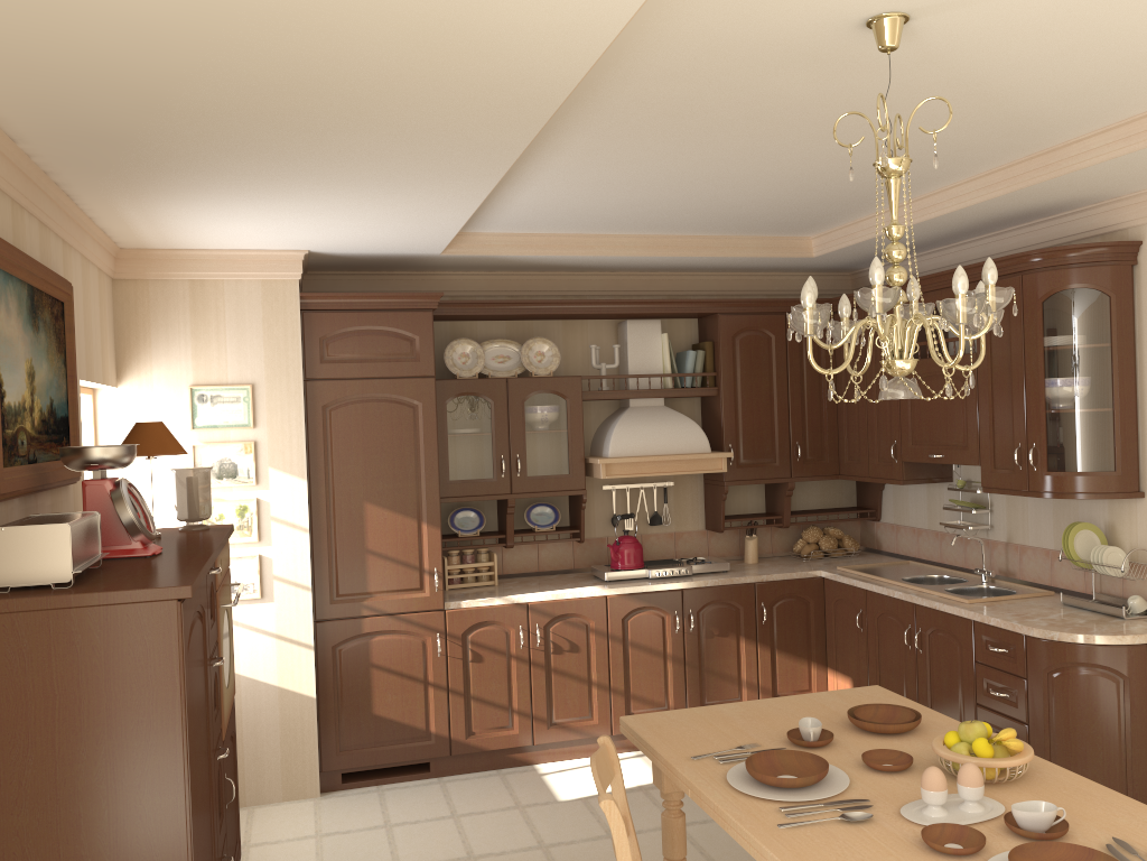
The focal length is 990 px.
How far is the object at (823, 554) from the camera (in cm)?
574.0
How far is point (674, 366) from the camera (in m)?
5.528
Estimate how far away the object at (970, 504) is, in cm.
491.6
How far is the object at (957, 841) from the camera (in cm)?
206.1
